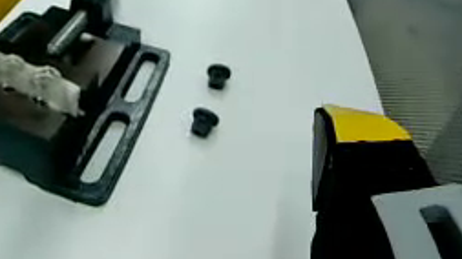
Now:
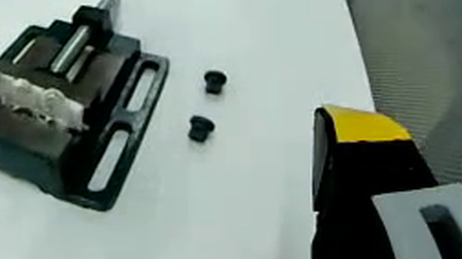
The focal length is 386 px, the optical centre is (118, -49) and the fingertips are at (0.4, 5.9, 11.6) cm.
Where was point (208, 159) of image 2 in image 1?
[210, 152]
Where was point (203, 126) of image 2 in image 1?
[207, 119]
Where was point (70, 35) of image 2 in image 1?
[67, 19]
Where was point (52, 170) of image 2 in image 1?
[43, 152]
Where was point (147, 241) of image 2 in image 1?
[144, 233]
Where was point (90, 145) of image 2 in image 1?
[85, 131]
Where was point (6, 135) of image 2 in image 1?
out of view
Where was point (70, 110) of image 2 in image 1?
[65, 91]
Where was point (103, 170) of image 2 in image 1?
[98, 160]
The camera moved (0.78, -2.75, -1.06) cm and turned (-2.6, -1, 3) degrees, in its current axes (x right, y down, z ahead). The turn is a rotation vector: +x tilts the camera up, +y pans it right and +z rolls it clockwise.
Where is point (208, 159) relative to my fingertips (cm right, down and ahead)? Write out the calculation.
In image 1: (210, 152)
Lens distortion: too large to triangulate
Depth by eye ~ 23.5 cm
Right of the camera ~ 6.2 cm
Down from the camera ~ 14.5 cm
From the fingertips = (right, down, depth) - fingertips = (6.2, 14.5, 23.5) - (0.4, 5.9, 11.6) = (5.8, 8.6, 11.9) cm
Between the fingers? no
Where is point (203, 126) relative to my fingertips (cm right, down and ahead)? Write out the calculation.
In image 1: (207, 119)
Lens distortion: too large to triangulate
Depth by eye ~ 24.8 cm
Right of the camera ~ 6.0 cm
Down from the camera ~ 12.4 cm
From the fingertips = (right, down, depth) - fingertips = (6.0, 12.4, 24.8) - (0.4, 5.9, 11.6) = (5.6, 6.5, 13.2) cm
Between the fingers? no
